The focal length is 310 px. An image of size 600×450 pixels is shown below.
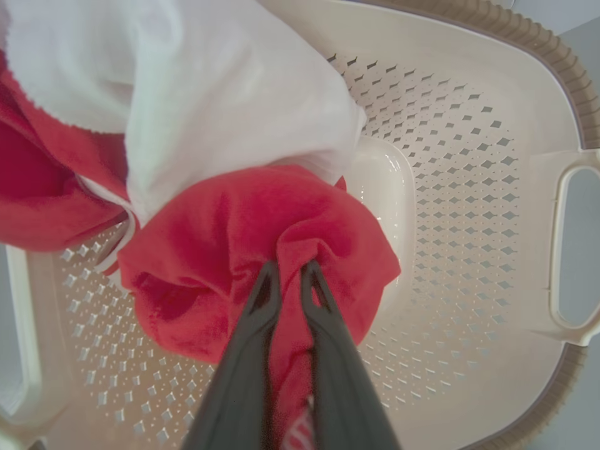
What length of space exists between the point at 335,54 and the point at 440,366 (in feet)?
0.669

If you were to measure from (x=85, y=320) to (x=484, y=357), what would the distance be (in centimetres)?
25.0

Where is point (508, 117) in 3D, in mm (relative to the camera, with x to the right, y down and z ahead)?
(115, -60, 167)

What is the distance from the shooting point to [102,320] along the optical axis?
198 mm

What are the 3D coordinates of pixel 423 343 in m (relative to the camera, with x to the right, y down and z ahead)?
(0.089, 0.085, 0.223)

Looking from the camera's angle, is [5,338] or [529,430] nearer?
[529,430]

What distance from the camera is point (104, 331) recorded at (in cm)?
19.7

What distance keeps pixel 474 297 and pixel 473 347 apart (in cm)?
3.2

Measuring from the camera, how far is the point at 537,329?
0.174 metres

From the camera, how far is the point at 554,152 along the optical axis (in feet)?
0.514

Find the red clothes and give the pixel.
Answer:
[241,237]

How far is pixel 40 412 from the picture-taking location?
0.141 metres

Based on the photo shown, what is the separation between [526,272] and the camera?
0.179 m

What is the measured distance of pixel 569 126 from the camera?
0.476 feet

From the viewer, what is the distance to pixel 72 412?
155 mm

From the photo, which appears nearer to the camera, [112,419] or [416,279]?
[112,419]

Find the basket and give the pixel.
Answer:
(590, 237)

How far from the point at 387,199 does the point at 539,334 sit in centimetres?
13.7

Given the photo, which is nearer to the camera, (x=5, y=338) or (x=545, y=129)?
(x=545, y=129)
